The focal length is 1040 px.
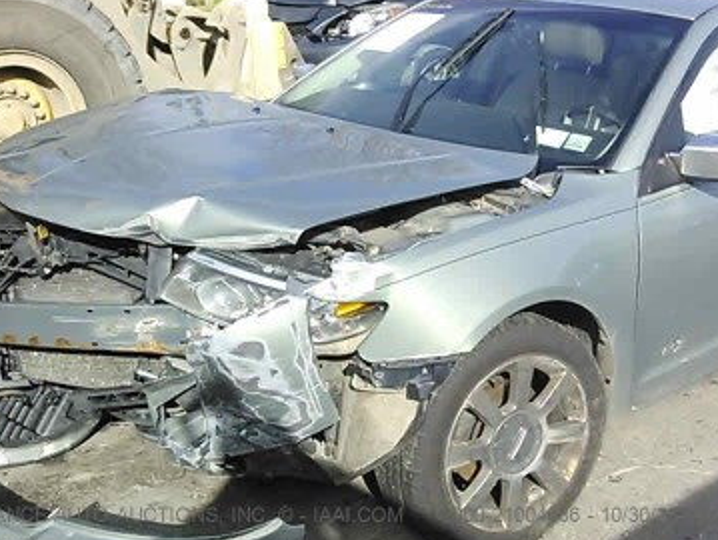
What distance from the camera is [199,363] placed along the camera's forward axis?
113 inches

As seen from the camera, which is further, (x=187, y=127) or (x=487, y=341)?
(x=187, y=127)

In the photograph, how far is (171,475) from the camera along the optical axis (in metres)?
3.80

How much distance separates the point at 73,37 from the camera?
6033 millimetres

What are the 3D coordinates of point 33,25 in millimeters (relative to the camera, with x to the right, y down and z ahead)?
(-1792, -1352, 5906)

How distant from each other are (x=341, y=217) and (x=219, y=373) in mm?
544

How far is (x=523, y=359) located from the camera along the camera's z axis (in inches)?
126

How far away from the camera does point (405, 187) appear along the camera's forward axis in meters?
3.14

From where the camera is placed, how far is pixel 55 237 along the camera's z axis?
3.63 metres

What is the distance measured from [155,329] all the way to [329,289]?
0.51 metres

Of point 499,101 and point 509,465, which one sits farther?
point 499,101

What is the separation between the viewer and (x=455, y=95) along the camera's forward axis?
4.02 meters

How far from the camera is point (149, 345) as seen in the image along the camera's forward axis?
2954 millimetres

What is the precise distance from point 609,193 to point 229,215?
127 centimetres

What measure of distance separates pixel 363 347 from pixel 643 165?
1.27 m

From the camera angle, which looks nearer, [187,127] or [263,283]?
[263,283]

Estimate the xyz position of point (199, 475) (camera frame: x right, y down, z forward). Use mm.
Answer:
(-574, 739, 3799)

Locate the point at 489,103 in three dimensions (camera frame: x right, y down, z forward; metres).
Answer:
(0.49, -0.64, 3.93)

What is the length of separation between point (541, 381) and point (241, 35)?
4.40m

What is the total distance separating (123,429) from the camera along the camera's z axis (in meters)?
4.14

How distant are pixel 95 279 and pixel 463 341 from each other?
129cm
